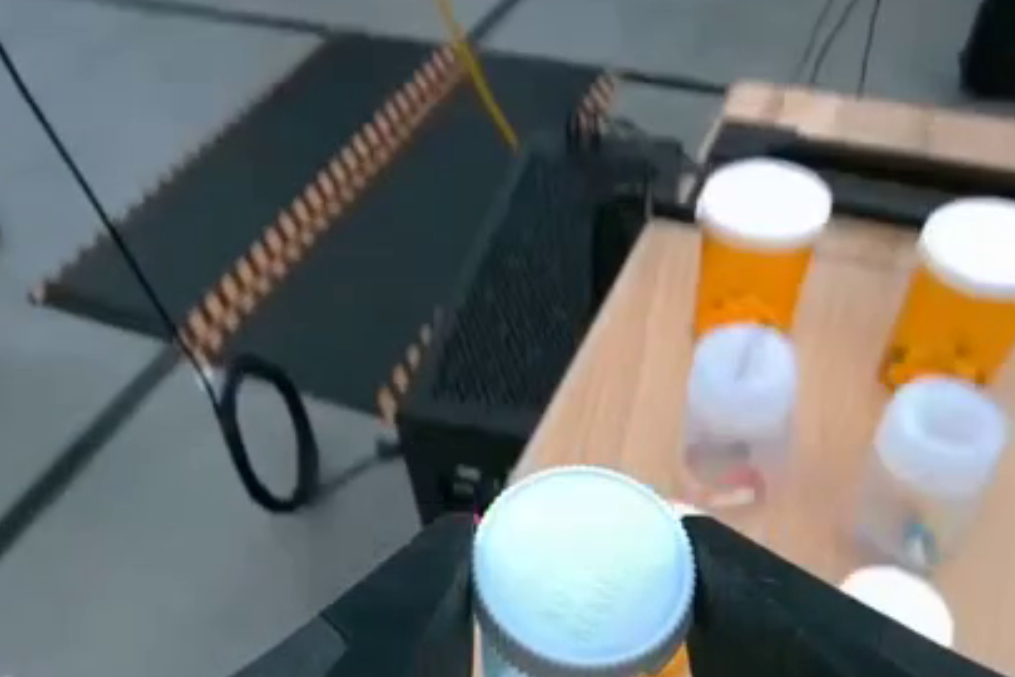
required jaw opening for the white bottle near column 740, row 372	3 cm
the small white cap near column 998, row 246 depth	26 cm
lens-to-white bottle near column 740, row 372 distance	24 cm
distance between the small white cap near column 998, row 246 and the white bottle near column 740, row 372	10 cm
